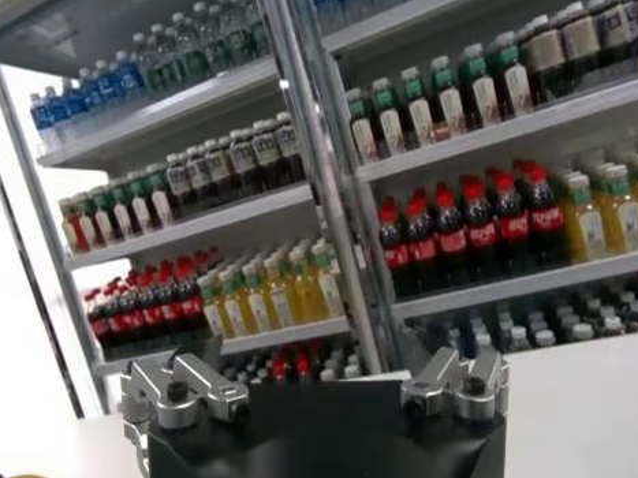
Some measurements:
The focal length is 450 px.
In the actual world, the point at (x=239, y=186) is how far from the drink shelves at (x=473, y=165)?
Around 0.68 metres.
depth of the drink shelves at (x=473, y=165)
Around 1.35 metres.
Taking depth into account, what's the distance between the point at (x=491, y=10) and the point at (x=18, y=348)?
Around 2.68 metres.
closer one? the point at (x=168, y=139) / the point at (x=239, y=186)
The point at (x=239, y=186).
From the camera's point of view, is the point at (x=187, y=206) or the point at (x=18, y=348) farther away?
The point at (x=18, y=348).
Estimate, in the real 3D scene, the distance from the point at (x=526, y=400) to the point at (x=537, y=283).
Around 0.63 metres.
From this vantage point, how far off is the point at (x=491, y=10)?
Around 1.23 metres.
